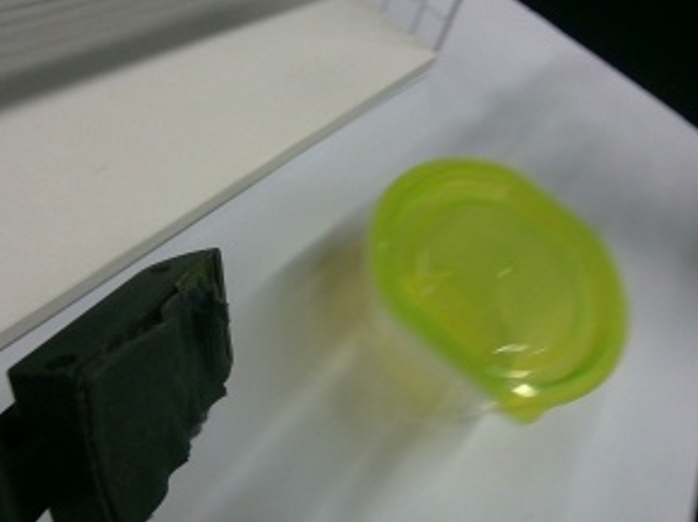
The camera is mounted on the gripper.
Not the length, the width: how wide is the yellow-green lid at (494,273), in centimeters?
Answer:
approximately 10.3 centimeters
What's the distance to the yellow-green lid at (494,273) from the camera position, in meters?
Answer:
approximately 0.200 meters
